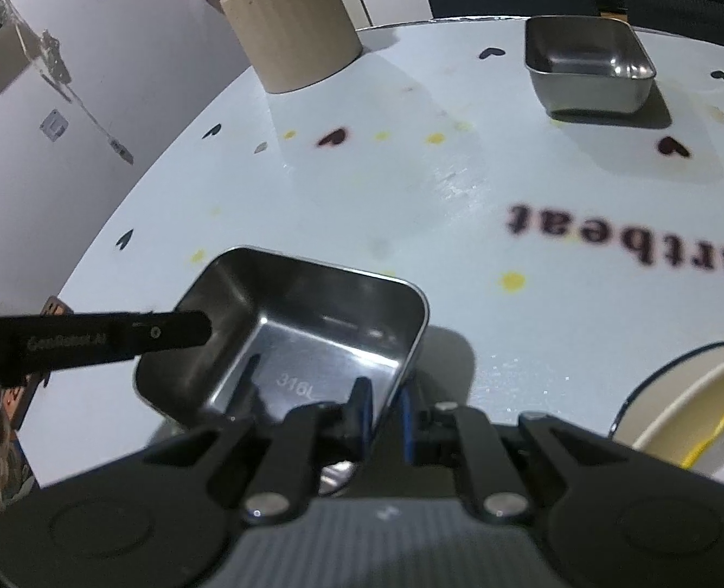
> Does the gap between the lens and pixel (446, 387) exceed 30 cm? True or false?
False.
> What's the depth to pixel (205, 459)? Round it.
~7 cm.
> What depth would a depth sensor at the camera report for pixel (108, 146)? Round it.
~76 cm.
